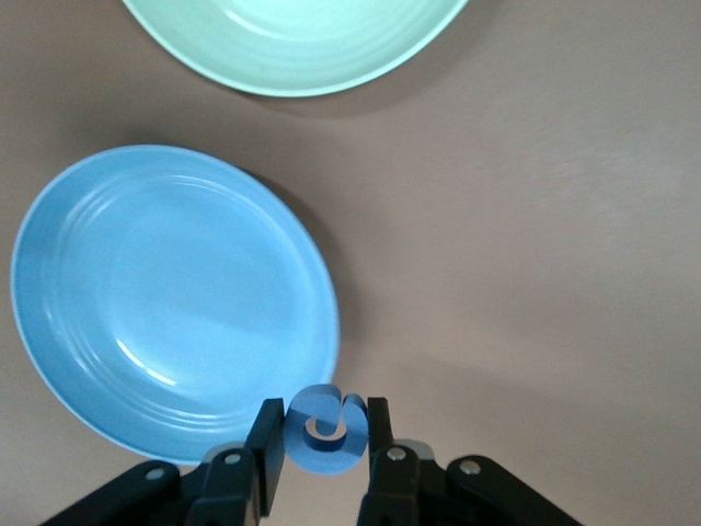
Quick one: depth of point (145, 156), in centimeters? 23.6 cm.
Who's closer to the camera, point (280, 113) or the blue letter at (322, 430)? The blue letter at (322, 430).
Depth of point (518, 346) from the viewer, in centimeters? 26.5 cm.
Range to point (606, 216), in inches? 9.4 in.
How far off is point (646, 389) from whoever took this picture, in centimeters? 26.3 cm.
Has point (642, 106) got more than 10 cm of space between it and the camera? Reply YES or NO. YES.
